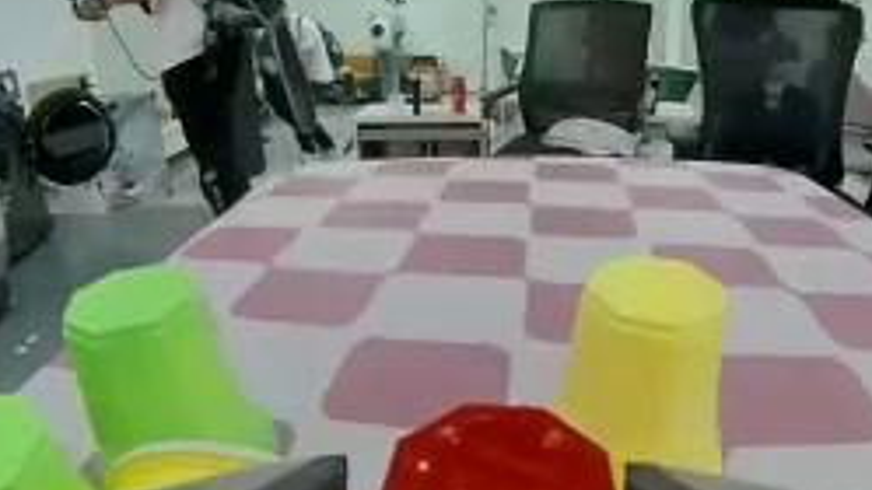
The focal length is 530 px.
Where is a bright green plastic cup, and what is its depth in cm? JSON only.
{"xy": [26, 481], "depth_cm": 9.0}
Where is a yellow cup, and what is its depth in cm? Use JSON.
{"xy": [642, 393], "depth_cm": 15.5}
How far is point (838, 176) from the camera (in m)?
1.448
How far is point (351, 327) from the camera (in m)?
0.284
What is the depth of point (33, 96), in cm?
262.7
